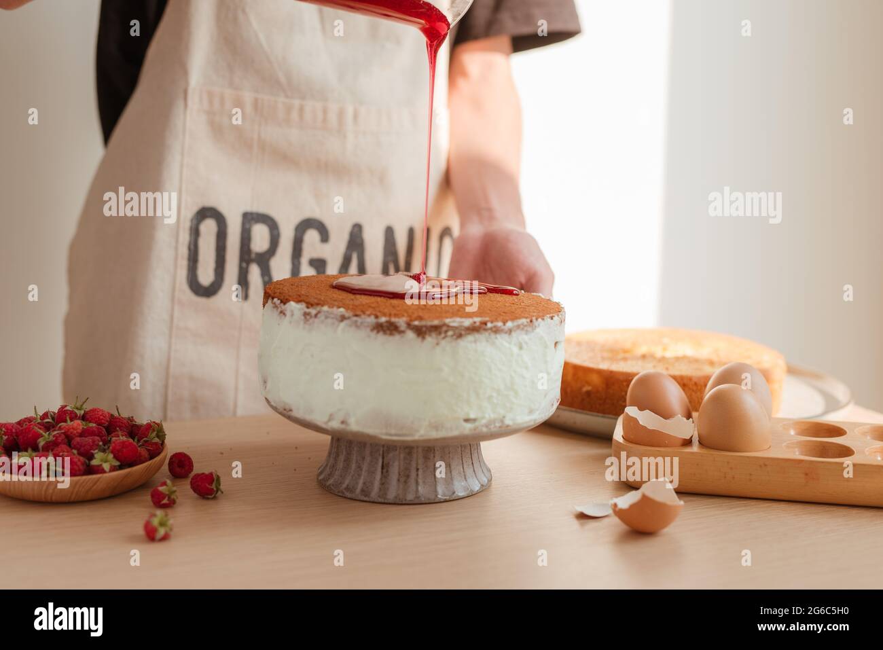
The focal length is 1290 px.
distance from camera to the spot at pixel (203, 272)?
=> Around 104.5 cm
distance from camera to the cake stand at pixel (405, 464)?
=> Around 79.2 cm
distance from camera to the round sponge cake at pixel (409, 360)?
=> Around 73.0 cm
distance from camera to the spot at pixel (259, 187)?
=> Around 106.1 cm
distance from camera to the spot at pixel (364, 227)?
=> Around 110.2 cm
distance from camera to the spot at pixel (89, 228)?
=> Around 110.4 cm
